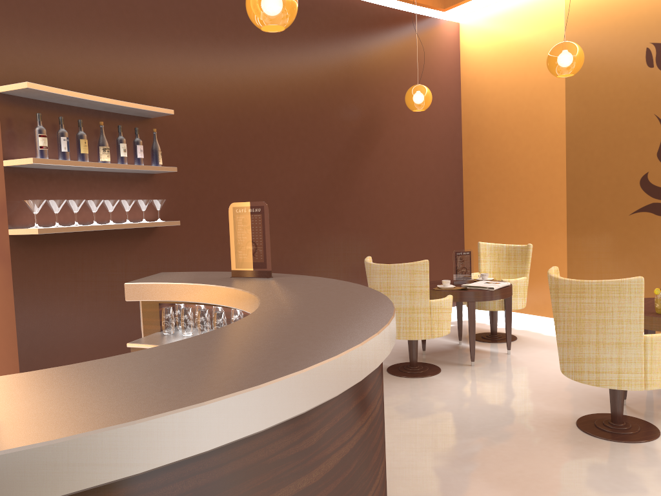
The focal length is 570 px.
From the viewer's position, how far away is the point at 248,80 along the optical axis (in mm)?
5471

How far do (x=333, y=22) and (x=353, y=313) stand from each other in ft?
16.6

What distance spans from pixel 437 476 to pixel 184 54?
3.86m

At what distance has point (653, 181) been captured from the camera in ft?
18.3

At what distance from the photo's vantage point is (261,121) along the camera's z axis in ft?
18.4

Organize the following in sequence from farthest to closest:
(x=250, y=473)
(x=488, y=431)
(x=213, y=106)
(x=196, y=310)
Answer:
(x=213, y=106) > (x=488, y=431) > (x=196, y=310) > (x=250, y=473)

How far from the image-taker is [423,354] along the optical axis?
559 cm

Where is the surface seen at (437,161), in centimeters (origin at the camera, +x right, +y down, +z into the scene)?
(136, -111, 731)

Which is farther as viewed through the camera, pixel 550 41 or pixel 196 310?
pixel 550 41

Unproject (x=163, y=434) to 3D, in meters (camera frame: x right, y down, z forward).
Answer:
(-0.31, 0.34, 1.05)

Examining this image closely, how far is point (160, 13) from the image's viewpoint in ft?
15.3

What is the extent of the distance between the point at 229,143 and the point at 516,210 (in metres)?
3.61

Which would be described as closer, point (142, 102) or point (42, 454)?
point (42, 454)

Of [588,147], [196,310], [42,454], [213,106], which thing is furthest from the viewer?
[588,147]

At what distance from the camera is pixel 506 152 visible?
6977mm

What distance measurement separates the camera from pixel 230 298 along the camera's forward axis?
277 cm

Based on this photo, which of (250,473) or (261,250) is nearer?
(250,473)

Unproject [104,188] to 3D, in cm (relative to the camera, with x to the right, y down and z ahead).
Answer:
(-167, -44, 422)

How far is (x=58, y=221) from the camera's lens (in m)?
3.87

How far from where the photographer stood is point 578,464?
3159 millimetres

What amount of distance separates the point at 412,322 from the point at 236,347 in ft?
10.9

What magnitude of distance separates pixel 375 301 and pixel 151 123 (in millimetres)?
3153

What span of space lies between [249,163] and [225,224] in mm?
662
